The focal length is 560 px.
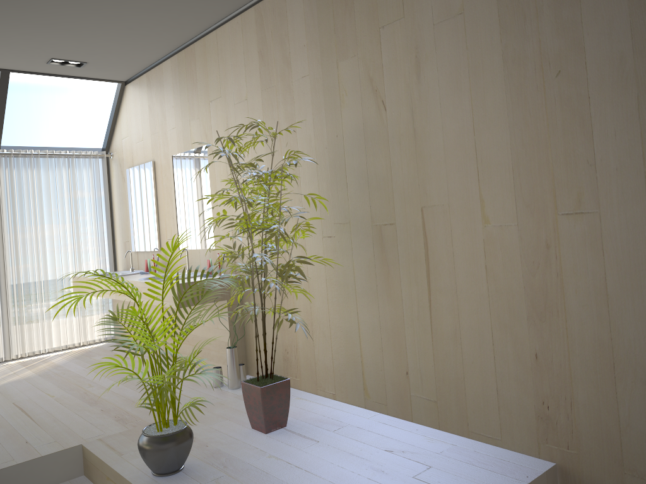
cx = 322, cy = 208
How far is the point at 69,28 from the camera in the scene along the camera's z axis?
167 inches

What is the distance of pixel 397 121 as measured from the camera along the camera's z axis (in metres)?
3.04

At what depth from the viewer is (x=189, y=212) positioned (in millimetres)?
4913

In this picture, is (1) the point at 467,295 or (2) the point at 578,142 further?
(1) the point at 467,295

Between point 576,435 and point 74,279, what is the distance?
4.95 meters

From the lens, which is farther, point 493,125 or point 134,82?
point 134,82

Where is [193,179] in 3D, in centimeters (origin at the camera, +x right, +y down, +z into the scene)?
(-112, -25, 483)

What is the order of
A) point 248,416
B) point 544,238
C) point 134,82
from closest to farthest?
1. point 544,238
2. point 248,416
3. point 134,82

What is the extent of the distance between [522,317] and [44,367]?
4433 mm

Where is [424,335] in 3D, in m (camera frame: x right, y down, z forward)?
(0.54, 0.67, 2.96)

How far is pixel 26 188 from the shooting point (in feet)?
18.6

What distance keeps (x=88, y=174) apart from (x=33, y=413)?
9.60ft

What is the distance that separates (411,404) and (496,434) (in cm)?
52

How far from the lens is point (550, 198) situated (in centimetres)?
240

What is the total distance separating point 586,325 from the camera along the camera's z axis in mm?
2310

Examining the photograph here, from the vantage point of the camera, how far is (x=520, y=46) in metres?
2.48

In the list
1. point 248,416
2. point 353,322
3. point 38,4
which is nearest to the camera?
point 248,416

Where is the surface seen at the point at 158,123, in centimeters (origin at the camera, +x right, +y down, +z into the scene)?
(-157, -80, 530)

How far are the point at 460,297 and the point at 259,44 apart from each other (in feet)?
7.59

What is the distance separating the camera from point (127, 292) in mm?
2698

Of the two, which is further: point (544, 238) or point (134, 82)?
point (134, 82)

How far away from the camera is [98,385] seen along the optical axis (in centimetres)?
435

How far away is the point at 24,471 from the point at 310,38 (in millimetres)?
2944
